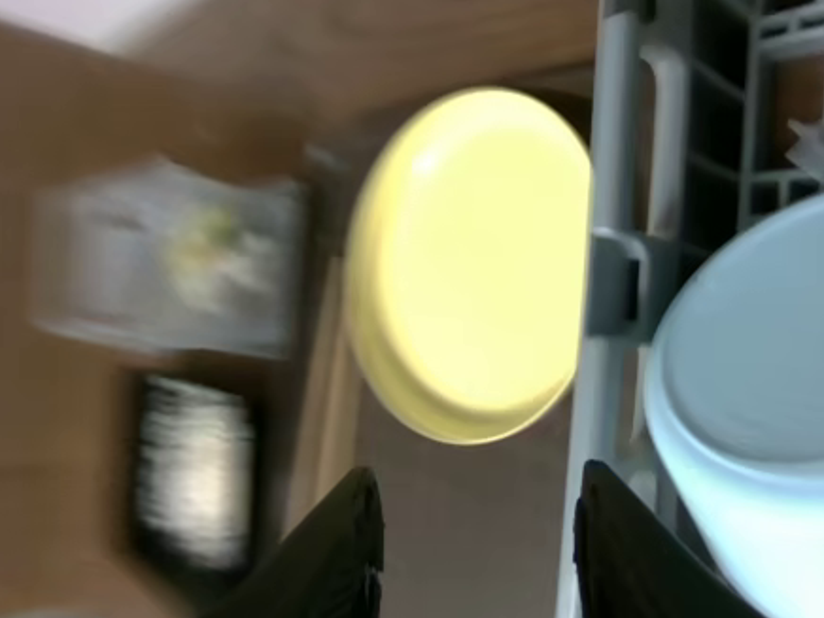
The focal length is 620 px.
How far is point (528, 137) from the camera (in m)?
0.317
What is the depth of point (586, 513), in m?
0.086
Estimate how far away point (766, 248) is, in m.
0.156
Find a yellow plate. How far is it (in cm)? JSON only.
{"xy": [465, 248], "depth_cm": 34.8}
